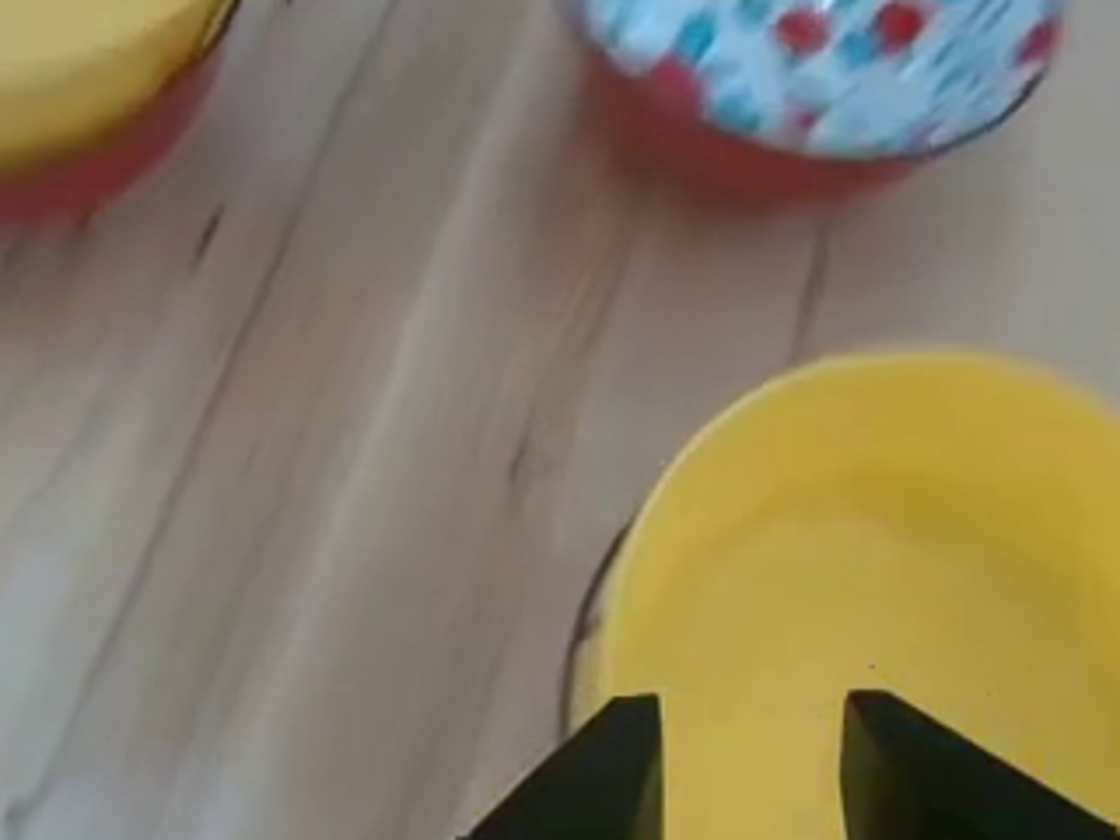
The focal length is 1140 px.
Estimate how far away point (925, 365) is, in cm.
18.5
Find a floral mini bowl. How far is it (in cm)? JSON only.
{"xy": [817, 40], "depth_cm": 29.7}
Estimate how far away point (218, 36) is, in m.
0.214
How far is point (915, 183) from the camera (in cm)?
30.2
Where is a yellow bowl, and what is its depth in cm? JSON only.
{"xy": [925, 537], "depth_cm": 21.8}
